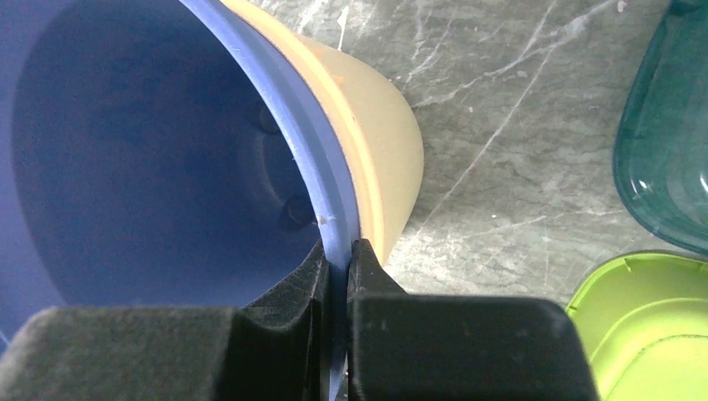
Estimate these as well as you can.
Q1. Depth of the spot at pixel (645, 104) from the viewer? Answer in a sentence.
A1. The depth is 29 cm.

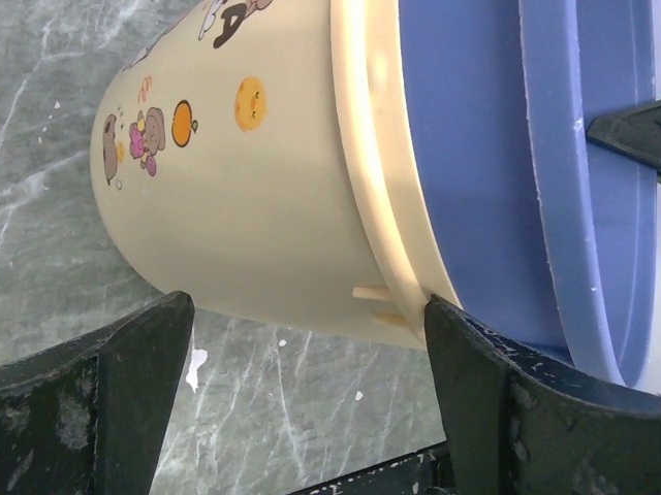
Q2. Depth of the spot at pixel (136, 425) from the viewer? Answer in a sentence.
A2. The depth is 10 cm.

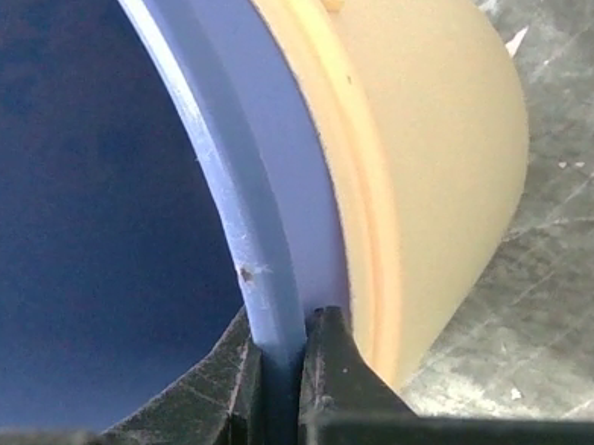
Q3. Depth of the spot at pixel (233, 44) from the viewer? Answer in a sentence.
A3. The depth is 11 cm.

